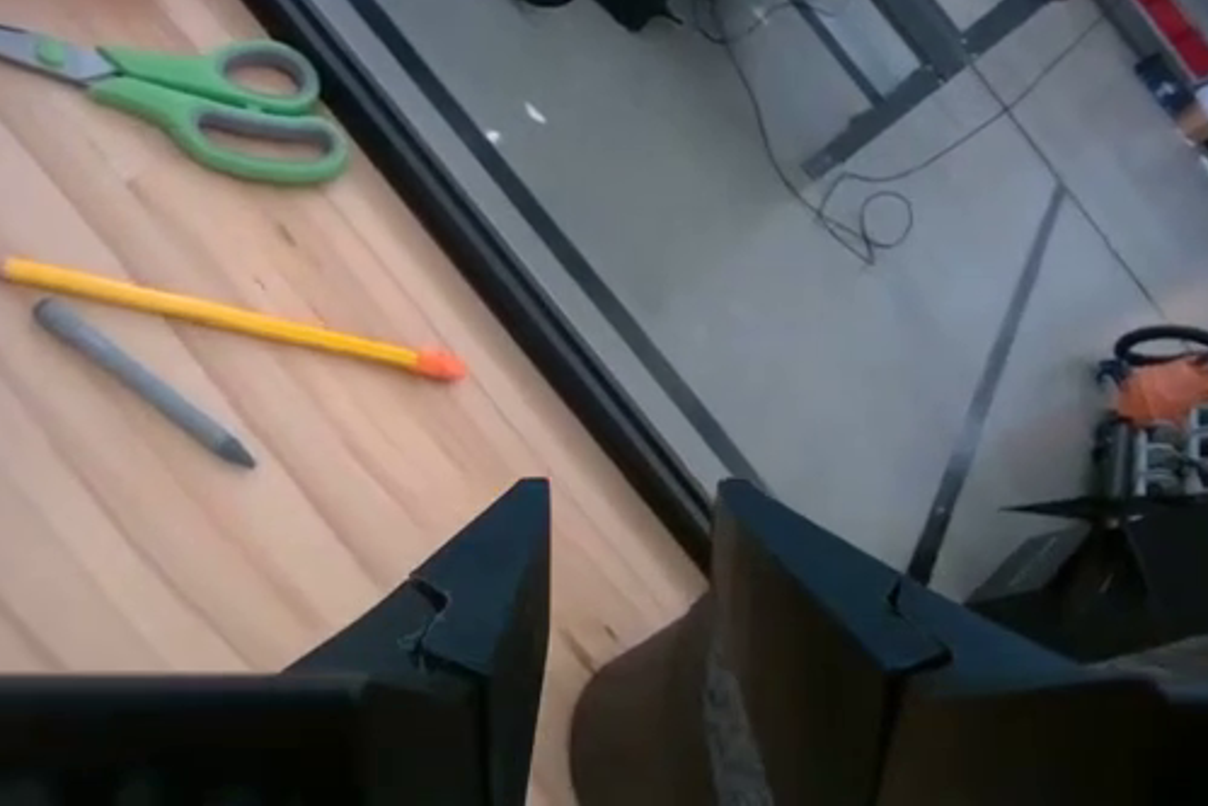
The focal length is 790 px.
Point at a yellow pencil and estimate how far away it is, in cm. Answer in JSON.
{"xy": [429, 361], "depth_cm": 34.1}
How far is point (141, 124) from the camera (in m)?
0.32
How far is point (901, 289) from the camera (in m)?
2.57
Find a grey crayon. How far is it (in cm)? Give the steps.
Position in the image: (56, 318)
Endpoints: (40, 303), (245, 466)
Apparent size = sqrt((245 - 40)**2 + (466 - 303)**2) = 262 px
Real size ~ 8.7 cm
Depth = focal length * real size / apparent size = 790 * 8.7 / 262 = 26.2 cm
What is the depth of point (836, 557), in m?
0.08
